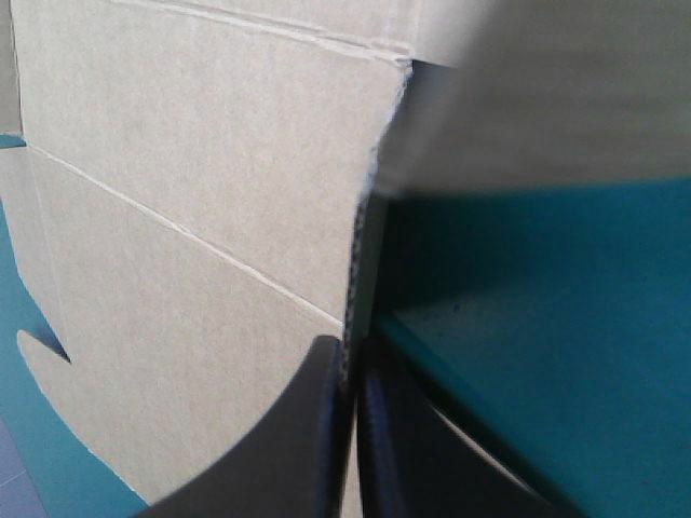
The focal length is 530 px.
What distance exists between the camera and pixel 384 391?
0.304ft

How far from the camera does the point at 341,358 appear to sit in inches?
4.15

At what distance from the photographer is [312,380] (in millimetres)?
96

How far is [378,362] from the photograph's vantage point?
0.104 metres

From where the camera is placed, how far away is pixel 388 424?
0.271 ft

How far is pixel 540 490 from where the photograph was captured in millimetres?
164

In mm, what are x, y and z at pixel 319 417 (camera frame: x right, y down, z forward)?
(-4, 29, 84)

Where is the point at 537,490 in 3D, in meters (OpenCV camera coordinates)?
(0.059, 0.078, 0.165)

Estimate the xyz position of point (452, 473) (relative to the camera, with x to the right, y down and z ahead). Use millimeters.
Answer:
(14, 31, 69)

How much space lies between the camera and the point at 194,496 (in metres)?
0.062

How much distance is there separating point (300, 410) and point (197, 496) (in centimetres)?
2.6

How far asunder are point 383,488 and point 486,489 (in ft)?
0.041

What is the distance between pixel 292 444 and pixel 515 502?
3.1 cm

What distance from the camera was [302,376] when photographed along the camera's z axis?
0.323ft

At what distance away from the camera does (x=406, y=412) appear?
86 mm
